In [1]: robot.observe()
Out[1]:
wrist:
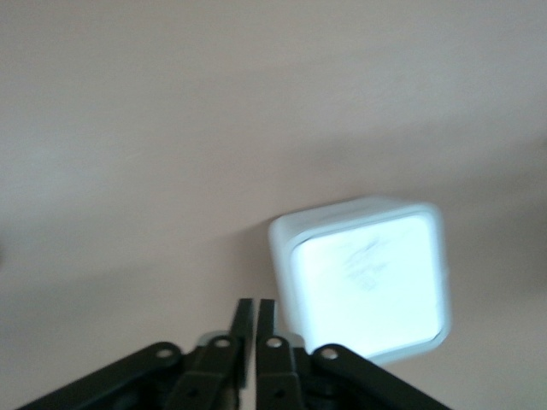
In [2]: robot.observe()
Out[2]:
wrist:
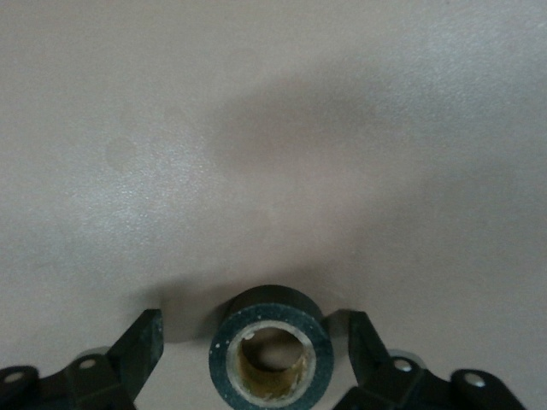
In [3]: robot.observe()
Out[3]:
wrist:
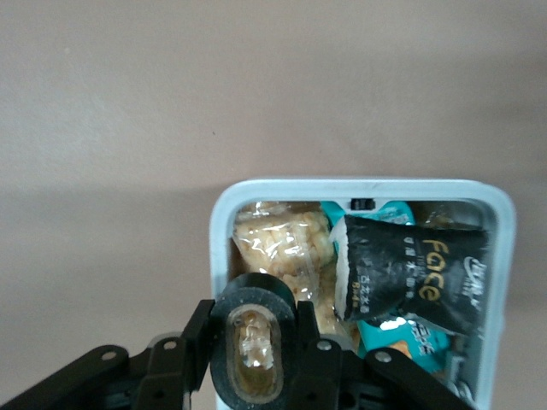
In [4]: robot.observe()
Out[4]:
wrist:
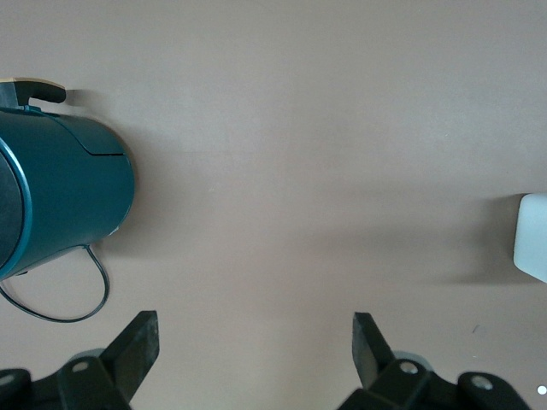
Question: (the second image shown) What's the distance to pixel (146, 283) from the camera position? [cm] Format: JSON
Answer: {"value_cm": 14.6}

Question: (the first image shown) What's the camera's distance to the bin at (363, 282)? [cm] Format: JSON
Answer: {"value_cm": 30.6}

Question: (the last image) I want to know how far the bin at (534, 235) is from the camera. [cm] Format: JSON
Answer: {"value_cm": 54.2}

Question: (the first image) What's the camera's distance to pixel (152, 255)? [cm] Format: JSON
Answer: {"value_cm": 37.9}

